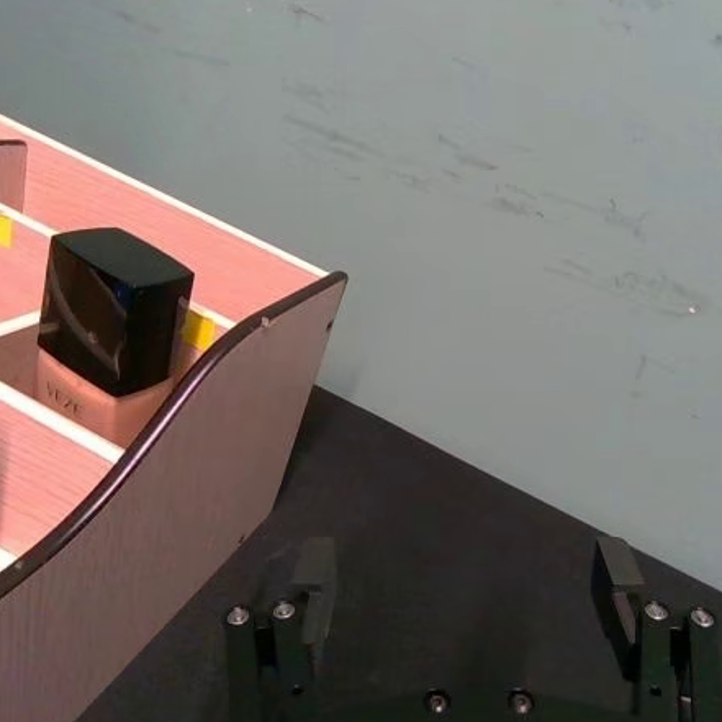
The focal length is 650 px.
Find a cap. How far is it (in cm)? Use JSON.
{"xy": [117, 295], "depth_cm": 18.8}
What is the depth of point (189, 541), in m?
0.238
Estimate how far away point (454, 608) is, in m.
0.318
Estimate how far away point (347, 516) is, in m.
0.344
